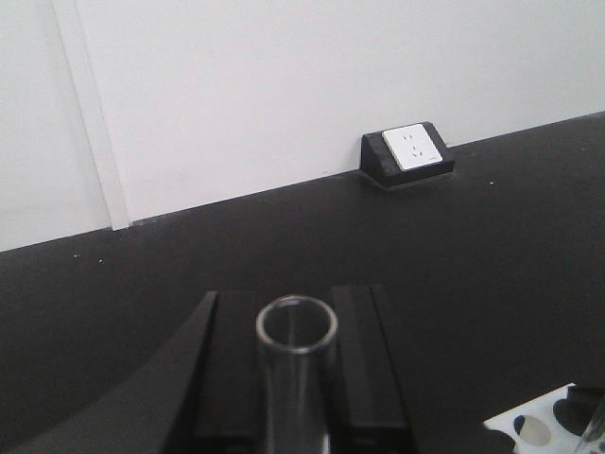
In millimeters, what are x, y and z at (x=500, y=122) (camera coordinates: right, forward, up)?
(434, 976, 175)

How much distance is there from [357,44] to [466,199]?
30.8cm

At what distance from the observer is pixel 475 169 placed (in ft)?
2.815

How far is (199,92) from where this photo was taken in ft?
2.232

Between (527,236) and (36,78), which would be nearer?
(36,78)

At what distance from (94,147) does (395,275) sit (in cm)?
44.6

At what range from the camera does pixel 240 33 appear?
665mm

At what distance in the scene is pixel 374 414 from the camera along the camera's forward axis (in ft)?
0.255

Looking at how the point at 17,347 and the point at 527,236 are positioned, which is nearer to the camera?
the point at 17,347

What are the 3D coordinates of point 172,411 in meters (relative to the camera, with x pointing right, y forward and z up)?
(-0.018, 0.071, -0.031)

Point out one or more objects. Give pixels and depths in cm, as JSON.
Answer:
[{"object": "white wall socket", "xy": [408, 148], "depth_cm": 83.2}, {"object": "black bench", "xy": [190, 266], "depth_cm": 63.1}]

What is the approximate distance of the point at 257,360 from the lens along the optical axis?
0.091 m

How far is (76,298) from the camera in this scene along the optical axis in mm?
580

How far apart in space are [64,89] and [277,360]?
0.617 meters

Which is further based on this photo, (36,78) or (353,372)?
(36,78)

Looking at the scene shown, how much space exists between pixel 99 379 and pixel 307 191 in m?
0.444

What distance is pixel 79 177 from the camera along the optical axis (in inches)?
26.08

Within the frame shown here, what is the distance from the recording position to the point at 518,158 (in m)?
0.897
